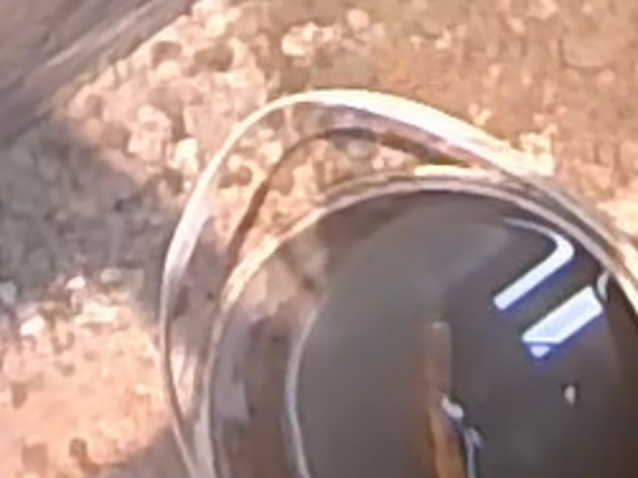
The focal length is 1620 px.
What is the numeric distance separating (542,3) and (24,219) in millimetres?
277

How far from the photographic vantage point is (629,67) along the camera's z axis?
2.493ft

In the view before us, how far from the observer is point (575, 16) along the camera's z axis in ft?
2.53

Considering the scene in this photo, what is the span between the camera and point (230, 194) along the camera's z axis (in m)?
0.80

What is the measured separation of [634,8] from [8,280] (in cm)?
33.4

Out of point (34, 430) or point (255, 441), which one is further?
point (34, 430)

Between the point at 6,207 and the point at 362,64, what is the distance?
19.2cm

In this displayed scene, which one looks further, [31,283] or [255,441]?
[31,283]

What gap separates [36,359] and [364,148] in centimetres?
19.4

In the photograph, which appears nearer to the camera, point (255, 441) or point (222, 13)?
point (255, 441)

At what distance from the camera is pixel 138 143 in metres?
0.81

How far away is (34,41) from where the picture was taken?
70.9 cm

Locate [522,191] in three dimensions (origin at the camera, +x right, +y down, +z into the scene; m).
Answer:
(0.071, -0.017, 0.567)

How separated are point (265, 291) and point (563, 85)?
220 mm

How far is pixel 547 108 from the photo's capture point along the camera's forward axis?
30.13 inches

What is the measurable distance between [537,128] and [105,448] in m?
0.26

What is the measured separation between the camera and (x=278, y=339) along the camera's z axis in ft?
2.14

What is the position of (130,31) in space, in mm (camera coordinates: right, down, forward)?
(-89, -99, 790)

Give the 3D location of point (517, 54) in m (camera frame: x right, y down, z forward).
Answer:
(0.094, -0.088, 0.772)

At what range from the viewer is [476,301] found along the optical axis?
0.71m

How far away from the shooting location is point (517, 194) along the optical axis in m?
0.57
